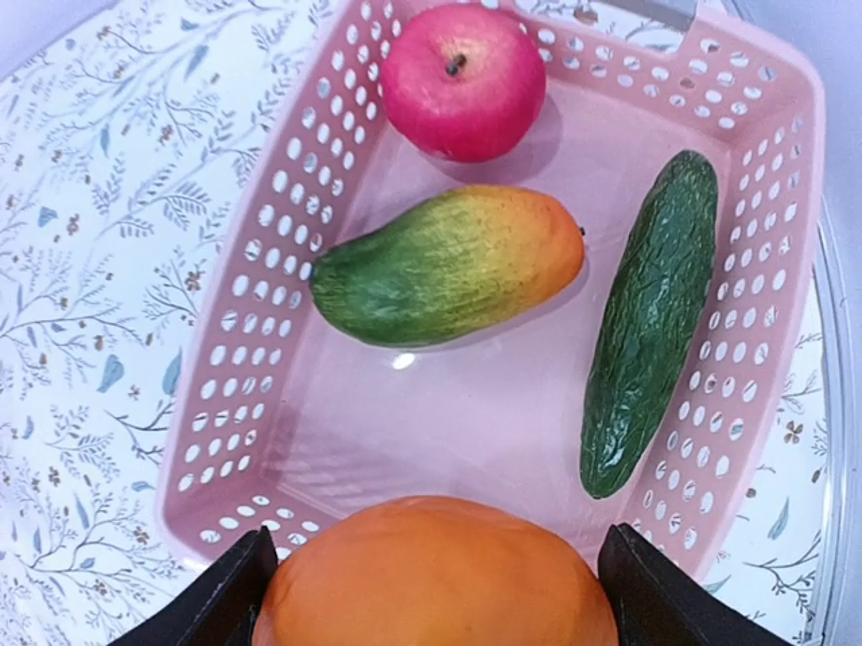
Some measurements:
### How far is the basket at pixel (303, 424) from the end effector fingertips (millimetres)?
The basket at pixel (303, 424) is 158 mm away.

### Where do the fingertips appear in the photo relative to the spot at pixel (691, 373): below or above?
The fingertips appear below the spot at pixel (691, 373) in the photo.

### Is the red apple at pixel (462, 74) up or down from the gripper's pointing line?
In the tool frame, pointing straight at the red apple at pixel (462, 74) requires the gripper to move up.

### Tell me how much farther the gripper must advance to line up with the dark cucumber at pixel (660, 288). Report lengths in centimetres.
Looks like 10.3 cm.

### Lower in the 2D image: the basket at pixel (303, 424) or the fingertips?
The fingertips are lower in the 2D image.

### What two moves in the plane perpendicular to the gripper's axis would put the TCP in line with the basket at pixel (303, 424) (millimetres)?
To line the gripper up with the basket at pixel (303, 424) in its own frame, it should move 69 mm to the left and 63 mm down.

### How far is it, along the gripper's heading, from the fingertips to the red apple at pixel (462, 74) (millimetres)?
129 mm.

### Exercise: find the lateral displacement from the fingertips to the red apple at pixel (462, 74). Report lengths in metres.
0.011 m to the right, more or less.

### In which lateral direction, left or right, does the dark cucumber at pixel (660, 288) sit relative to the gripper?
The answer is right.

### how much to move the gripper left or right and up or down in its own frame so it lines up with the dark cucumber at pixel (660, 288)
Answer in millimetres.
It's 95 mm to the right and 24 mm up in the gripper's frame.

